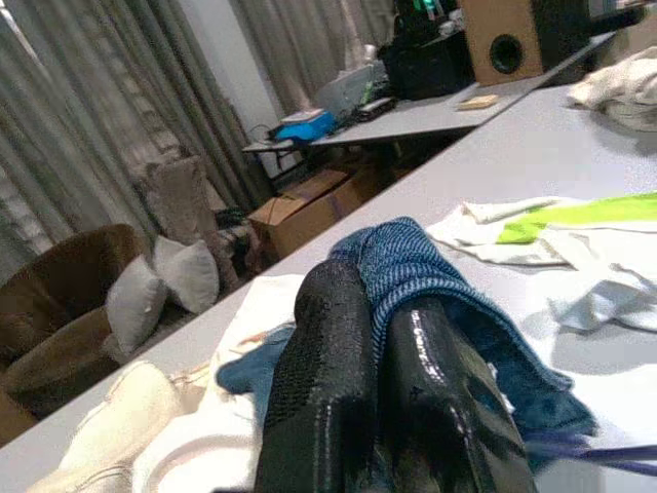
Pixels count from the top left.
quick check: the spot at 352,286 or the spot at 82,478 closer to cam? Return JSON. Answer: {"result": "spot at 352,286"}
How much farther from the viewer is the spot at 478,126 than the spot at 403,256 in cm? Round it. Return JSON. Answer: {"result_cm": 88}
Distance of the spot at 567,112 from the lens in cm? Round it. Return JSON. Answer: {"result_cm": 82}
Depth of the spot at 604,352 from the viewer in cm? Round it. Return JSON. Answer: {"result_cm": 34}
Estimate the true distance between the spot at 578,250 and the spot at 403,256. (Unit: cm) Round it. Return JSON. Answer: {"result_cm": 43}
